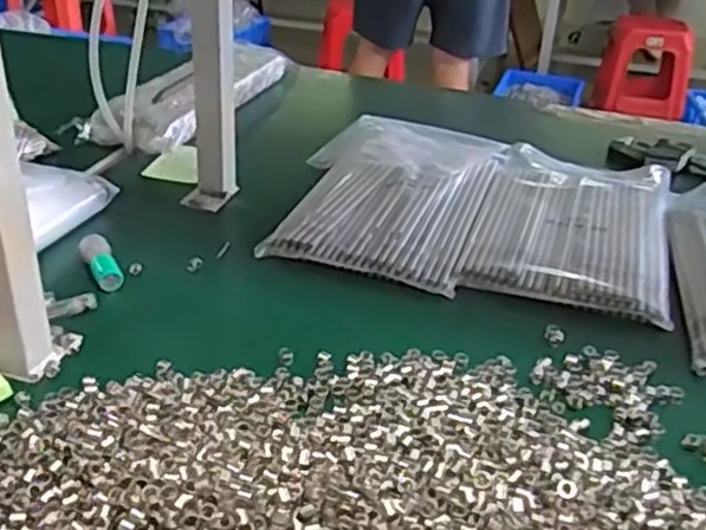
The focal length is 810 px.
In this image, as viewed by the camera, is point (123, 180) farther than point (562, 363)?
Yes

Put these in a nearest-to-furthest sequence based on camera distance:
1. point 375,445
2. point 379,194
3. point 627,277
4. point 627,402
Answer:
1. point 375,445
2. point 627,402
3. point 627,277
4. point 379,194

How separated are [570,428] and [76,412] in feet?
1.087

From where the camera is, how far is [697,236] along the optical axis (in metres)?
0.813

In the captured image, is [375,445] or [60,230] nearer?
[375,445]

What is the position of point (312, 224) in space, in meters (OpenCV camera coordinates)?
(-0.038, -0.039, 0.781)

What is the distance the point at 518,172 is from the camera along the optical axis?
92.0 cm

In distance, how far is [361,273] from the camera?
0.740 metres

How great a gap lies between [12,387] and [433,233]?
39.8cm

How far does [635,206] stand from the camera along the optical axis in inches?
33.90

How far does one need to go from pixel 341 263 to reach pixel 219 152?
0.199 metres

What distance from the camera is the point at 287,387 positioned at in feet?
1.906

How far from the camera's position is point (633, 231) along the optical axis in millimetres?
811

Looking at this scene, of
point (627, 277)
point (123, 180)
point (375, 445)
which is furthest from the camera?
point (123, 180)

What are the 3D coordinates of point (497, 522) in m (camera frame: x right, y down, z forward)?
(0.081, 0.144, 0.454)

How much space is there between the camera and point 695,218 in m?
0.846

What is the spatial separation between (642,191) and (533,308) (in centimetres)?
28.0

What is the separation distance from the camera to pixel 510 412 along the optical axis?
57.0cm

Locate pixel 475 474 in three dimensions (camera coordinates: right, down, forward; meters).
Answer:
(0.074, 0.126, 0.489)

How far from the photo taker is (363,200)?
82.4 centimetres

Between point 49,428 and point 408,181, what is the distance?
47.2 cm

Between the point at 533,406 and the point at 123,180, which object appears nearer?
the point at 533,406

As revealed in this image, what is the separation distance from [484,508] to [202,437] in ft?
0.590
